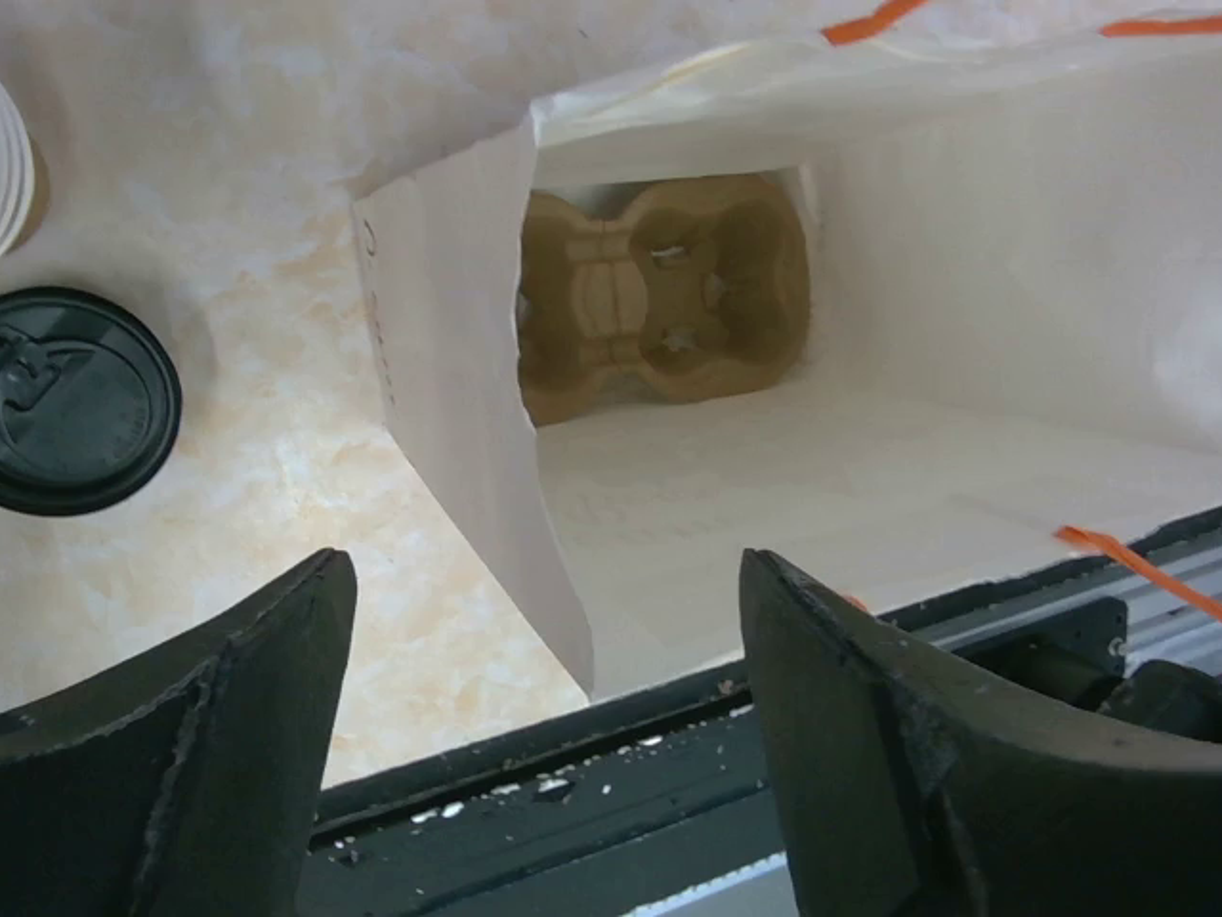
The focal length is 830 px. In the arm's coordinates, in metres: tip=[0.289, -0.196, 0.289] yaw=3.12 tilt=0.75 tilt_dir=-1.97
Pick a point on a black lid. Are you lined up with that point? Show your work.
Black lid: at (50, 392)
Spot straight below the gripper: (361, 400)
Offset right in the picture ≈ -0.129 m
Offset up in the picture ≈ 0.011 m
Picture right, in the arm's axes = (cos(yaw), sin(yaw)) = (cos(3.12), sin(3.12)) = (-1.000, 0.022)
Picture up, in the arm's axes = (-sin(yaw), cos(yaw)) = (-0.022, -1.000)
Move = offset right * picture right + offset up * picture up = -0.129 * (-1.000, 0.022) + 0.011 * (-0.022, -1.000) = (0.129, -0.014) m
Target = tip + move = (0.289, -0.196) + (0.129, -0.014) = (0.418, -0.210) m
Distance to move = sqrt(0.129^2 + (-0.014)^2) = 0.130 m
Lined up (within 0.02 m)? 0.130 >= 0.02, so no
